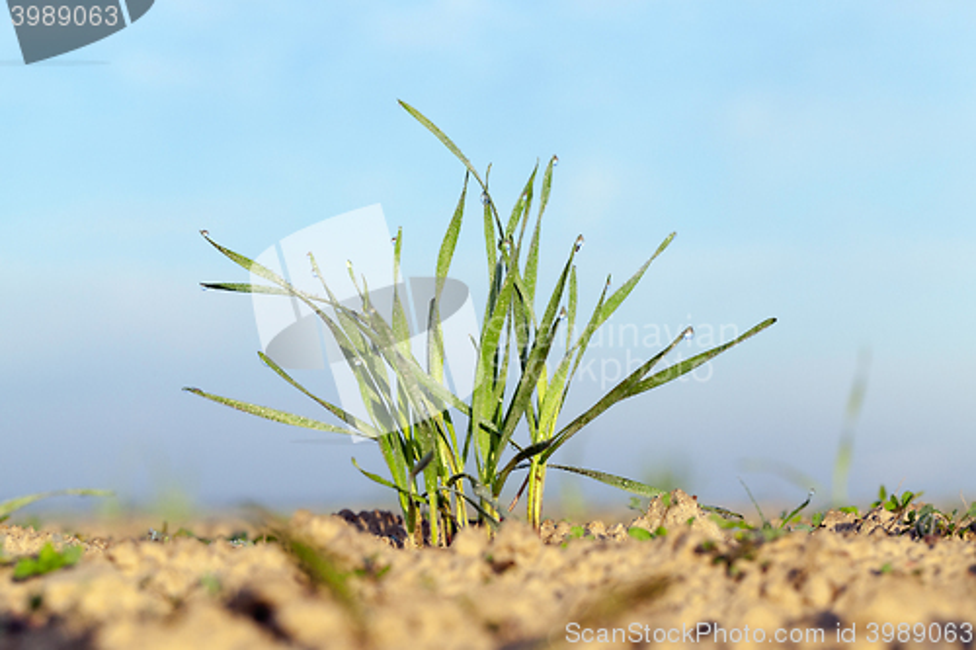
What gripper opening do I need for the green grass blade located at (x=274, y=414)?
The physical width of the green grass blade located at (x=274, y=414) comes out to 0.4 cm.
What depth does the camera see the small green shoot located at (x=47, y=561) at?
Looking through the camera, the small green shoot located at (x=47, y=561) is about 25.8 cm away.
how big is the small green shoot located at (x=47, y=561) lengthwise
In real life, the small green shoot located at (x=47, y=561) is about 1.8 cm long.
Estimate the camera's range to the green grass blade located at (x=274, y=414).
The green grass blade located at (x=274, y=414) lies at roughly 35.8 cm from the camera.
